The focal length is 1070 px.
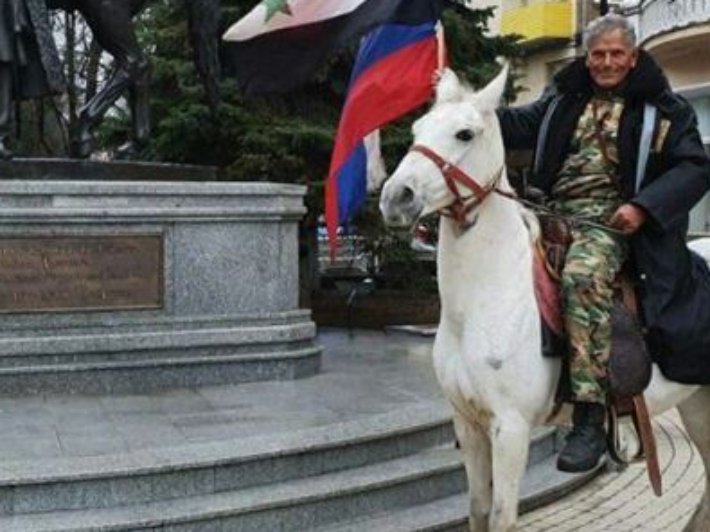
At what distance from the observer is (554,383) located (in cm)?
438

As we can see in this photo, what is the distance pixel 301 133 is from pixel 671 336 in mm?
9527

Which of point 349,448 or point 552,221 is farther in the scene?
point 349,448

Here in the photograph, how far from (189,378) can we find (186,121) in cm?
647

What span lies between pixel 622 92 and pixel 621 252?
2.31 ft

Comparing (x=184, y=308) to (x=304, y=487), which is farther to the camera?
(x=184, y=308)

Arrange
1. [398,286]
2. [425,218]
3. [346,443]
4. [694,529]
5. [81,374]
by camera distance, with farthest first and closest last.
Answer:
[398,286], [81,374], [346,443], [694,529], [425,218]

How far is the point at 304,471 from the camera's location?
5929 millimetres

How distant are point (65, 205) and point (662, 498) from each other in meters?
4.61

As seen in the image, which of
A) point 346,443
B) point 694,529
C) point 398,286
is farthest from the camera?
point 398,286

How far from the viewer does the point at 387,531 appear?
5.59 metres

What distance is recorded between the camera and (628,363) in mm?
4308

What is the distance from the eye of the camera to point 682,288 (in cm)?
444

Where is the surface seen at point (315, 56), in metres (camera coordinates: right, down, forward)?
(-0.23, -1.24, 6.32)

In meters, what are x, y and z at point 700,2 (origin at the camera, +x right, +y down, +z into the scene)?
(7.64, -5.83, 23.00)

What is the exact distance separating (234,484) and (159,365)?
243 cm

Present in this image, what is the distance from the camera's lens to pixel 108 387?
7.83 metres

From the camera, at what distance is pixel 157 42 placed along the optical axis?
1500cm

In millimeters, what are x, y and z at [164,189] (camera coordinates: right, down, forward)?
(-1445, -588, 8264)

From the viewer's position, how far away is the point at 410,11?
5.87 meters

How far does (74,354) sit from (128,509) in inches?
104

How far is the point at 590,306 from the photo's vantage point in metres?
4.27

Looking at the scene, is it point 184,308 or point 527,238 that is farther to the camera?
point 184,308
